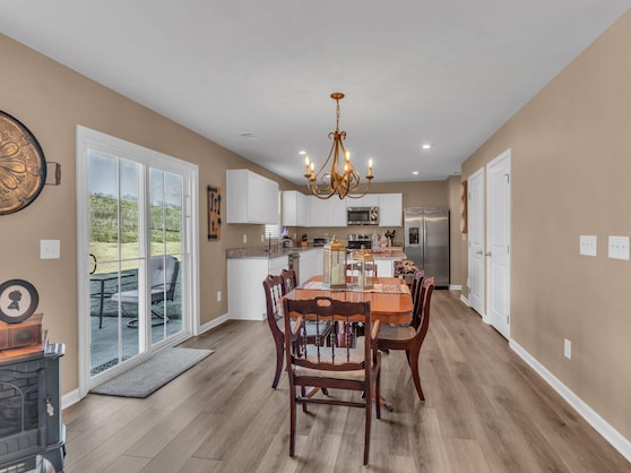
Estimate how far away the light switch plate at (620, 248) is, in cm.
205.5
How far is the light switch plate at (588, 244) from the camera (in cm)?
237.5
